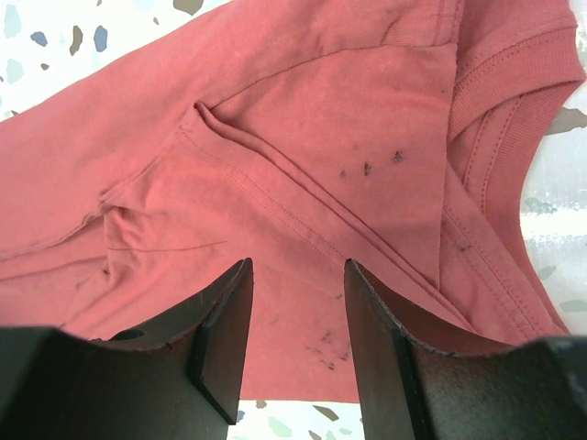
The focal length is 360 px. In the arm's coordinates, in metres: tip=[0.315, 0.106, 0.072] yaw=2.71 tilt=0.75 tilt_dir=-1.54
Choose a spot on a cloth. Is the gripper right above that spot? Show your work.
Cloth: pixel (318, 135)
Spot straight below the gripper: (332, 241)
Gap right in the image ≈ -0.008 m
Gap up in the image ≈ 0.055 m
Image right, in the arm's axes = (cos(yaw), sin(yaw)) = (cos(2.71), sin(2.71)) = (-0.908, 0.418)
Image up, in the arm's axes = (-sin(yaw), cos(yaw)) = (-0.418, -0.908)
Move = gap right · image right + gap up · image up = -0.008 · (-0.908, 0.418) + 0.055 · (-0.418, -0.908) = (-0.016, -0.053) m
Target = tip + move = (0.315, 0.106) + (-0.016, -0.053) = (0.299, 0.053) m
Length of the move = √((-0.016)² + (-0.053)²) = 0.055 m
Lined up (within 0.02 m)? 0.055 ≥ 0.02, so no
